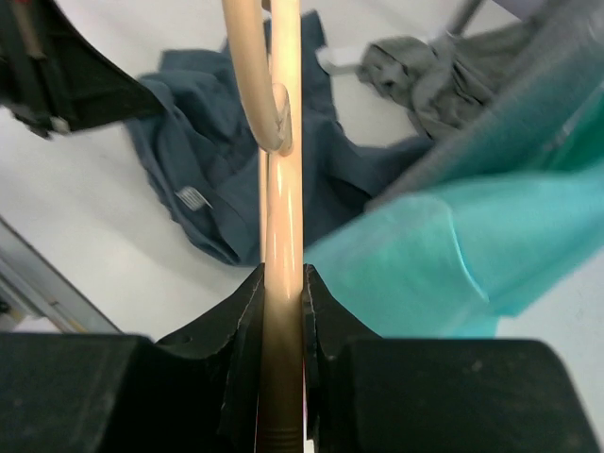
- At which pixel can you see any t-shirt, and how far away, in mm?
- (217, 141), 410 mm
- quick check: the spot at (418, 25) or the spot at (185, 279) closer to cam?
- The spot at (185, 279)
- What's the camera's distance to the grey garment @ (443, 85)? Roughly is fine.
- Approx. 466 mm
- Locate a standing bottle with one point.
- No standing bottle visible
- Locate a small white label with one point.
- (193, 198)
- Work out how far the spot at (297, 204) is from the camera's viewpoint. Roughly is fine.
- Approx. 124 mm
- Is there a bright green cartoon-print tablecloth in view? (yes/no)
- No
